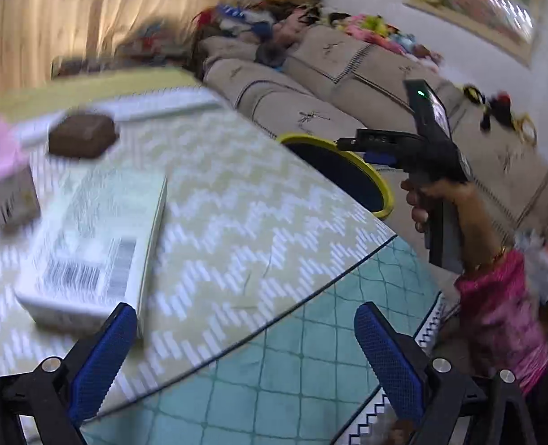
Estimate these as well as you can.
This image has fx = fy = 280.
[request] How far into the scene is the flat white box, counting from the camera? Not visible? Then just say "can't see it".
[reply] 12.3 cm
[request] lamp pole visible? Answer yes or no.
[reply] No
[request] I need to know which is nearer the camera, the spot at pixel (59, 425) or the spot at pixel (146, 369).
[reply] The spot at pixel (59, 425)
[request] Find the table. Give the pixel, then the depth in centimetres. Not visible? Then just say "can't see it".
[reply] (244, 215), 23.1 cm
[request] At which pixel can you see a small brown wallet-like block, and how far away, in centimetres? Not visible? Then just say "can't see it".
[reply] (82, 135), 19.7 cm
